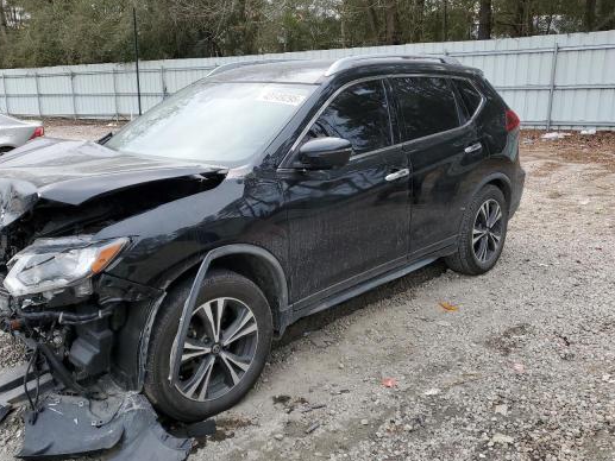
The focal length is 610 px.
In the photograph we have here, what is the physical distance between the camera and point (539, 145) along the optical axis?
13856 mm

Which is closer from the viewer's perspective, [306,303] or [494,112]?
[306,303]

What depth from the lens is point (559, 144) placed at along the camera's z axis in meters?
13.9

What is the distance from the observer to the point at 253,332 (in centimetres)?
342

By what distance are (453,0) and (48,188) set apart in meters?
18.4

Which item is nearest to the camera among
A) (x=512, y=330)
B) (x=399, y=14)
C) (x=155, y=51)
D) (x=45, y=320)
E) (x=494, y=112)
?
(x=45, y=320)

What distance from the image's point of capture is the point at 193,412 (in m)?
3.16

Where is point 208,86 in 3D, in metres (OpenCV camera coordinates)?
(-0.74, -1.09, 4.56)

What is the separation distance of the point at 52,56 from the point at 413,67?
26.6 m

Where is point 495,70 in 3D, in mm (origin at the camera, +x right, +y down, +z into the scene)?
(4816, -4100, 15748)

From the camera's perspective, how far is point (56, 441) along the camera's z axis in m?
2.87

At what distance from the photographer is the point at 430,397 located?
3.52 meters

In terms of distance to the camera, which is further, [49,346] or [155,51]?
[155,51]

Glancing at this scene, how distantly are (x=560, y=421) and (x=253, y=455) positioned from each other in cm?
164

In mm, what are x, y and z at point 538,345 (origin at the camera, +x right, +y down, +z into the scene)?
(1574, 784, 4168)

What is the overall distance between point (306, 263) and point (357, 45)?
18.4 m

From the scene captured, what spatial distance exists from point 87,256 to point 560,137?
13.8 meters

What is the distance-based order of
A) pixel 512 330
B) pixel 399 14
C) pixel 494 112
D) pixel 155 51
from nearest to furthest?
pixel 512 330 < pixel 494 112 < pixel 399 14 < pixel 155 51

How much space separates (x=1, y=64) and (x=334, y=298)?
32.0m

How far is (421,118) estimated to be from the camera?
4633 millimetres

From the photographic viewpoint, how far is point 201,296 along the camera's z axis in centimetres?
311

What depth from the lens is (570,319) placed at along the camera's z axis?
4.59 m

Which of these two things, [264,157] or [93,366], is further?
[264,157]
